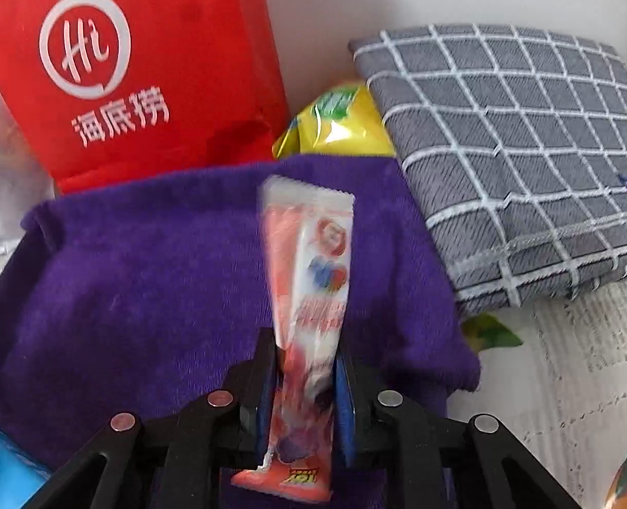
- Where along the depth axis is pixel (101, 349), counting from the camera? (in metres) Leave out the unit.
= 0.164
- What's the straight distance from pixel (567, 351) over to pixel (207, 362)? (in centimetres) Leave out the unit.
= 20.0
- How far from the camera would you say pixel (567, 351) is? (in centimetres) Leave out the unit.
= 13.0
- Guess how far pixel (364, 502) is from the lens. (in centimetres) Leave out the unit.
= 10.0
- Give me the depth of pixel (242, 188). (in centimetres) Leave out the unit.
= 21.0
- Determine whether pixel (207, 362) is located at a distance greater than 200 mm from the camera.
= Nope.
